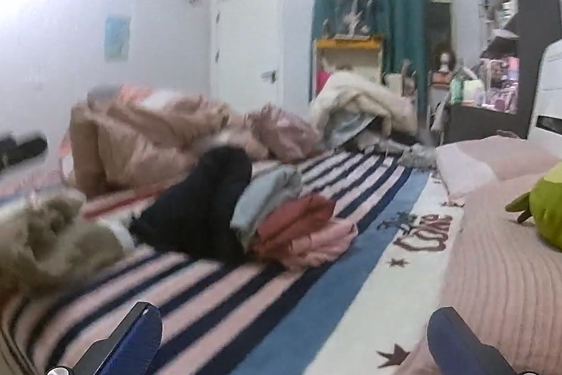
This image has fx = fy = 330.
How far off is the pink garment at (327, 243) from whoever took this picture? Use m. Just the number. 0.549
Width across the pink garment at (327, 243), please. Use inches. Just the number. 2.2
